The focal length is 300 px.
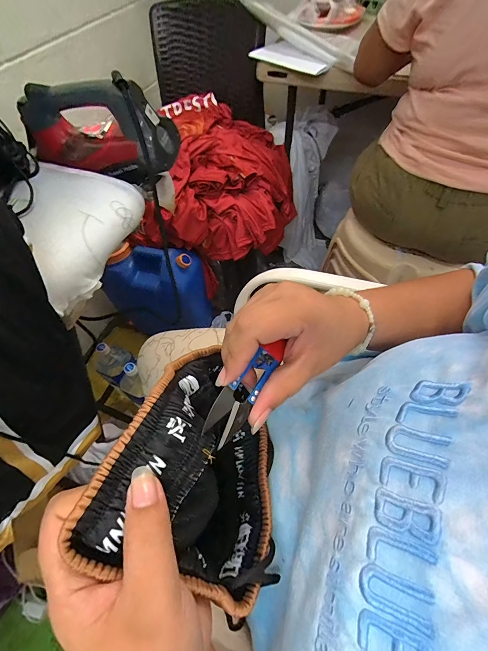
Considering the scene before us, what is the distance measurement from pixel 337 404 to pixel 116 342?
3.697ft

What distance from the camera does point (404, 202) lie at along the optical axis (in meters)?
0.59

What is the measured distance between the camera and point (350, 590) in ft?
0.44

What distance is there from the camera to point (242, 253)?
890mm

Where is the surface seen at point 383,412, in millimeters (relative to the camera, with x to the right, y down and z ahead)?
(79, 49, 170)

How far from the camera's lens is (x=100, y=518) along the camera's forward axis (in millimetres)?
143

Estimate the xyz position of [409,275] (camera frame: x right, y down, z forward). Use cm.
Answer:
(35.7, -10.7, 65.2)

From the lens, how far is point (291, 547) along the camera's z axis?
0.22 meters

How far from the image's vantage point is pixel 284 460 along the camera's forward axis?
0.833ft

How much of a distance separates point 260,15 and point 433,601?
1179 millimetres

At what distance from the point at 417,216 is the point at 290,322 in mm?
547

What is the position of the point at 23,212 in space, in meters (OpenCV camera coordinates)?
(-0.314, -0.161, 0.428)

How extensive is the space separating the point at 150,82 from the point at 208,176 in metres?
0.45

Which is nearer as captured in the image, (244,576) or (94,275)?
(244,576)

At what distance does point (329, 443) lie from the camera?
0.20 metres

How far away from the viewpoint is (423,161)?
548 millimetres

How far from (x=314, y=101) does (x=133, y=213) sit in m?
0.96

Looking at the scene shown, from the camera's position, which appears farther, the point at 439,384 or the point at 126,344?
the point at 126,344

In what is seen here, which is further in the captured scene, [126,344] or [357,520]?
[126,344]

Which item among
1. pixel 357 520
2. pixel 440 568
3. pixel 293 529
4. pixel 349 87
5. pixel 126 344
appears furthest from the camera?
pixel 126 344

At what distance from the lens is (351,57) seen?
70.8 centimetres

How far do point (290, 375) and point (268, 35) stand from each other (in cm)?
104.1

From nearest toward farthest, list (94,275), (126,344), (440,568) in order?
(440,568) → (94,275) → (126,344)
